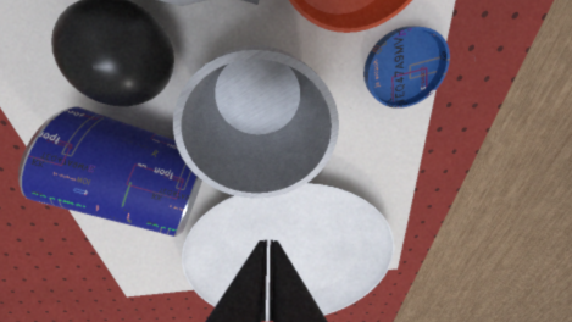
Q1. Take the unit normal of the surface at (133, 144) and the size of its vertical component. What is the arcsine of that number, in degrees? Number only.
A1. 15

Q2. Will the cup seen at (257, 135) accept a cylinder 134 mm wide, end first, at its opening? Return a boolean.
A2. False

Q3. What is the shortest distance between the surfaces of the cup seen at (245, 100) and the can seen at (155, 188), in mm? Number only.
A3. 11

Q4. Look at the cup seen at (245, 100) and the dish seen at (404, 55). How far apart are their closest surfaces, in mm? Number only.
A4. 46

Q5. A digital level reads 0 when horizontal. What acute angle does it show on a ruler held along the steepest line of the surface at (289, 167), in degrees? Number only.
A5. 85

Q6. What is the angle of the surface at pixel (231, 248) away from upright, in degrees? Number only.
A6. 90

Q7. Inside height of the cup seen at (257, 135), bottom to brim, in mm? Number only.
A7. 69

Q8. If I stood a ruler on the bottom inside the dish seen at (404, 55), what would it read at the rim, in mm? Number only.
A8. 9

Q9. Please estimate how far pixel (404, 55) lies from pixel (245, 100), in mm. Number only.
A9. 132

